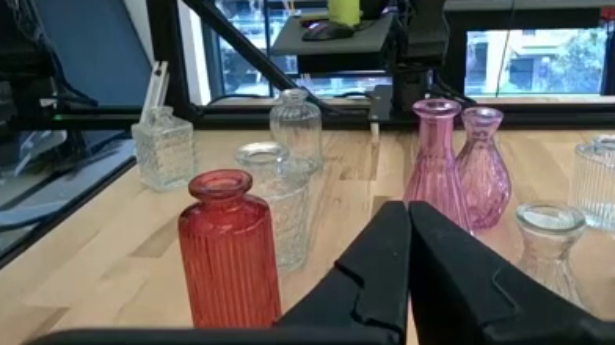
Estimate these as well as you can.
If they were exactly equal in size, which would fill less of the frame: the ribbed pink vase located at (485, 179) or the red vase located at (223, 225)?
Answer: The ribbed pink vase.
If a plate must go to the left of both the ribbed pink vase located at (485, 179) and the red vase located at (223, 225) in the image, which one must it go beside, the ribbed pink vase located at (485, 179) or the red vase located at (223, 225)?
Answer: The red vase.
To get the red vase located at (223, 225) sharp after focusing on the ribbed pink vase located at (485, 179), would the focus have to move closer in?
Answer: Yes.
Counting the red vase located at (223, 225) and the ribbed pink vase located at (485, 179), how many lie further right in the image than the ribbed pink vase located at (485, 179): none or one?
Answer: None.
